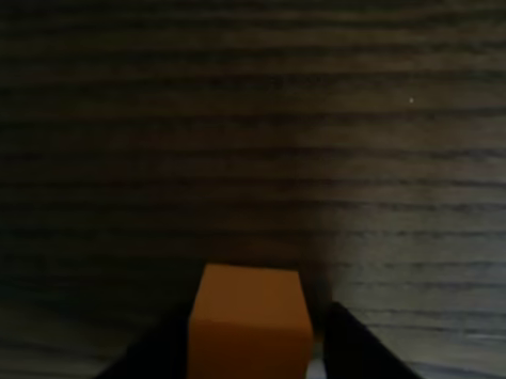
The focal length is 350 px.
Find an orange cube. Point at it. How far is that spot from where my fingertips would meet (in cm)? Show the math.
Where the fingertips would meet: at (256, 321), depth: about 9.6 cm
Orange cube: at (250, 332), depth: about 7.3 cm
Forward = object depth - fingertip depth = 7.3 - 9.6 = -2.3 cm
Right of the fingertips: about -0.1 cm
Down from the fingertips: about -0.6 cm
Straight-line distance = sqrt(forward^2 + right^2 + down^2) = sqrt((-2.3)^2 + (-0.1)^2 + (-0.6)^2) = 2.4 cm
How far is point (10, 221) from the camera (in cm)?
9.2
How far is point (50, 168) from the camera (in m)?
0.089
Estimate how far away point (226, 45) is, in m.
0.083
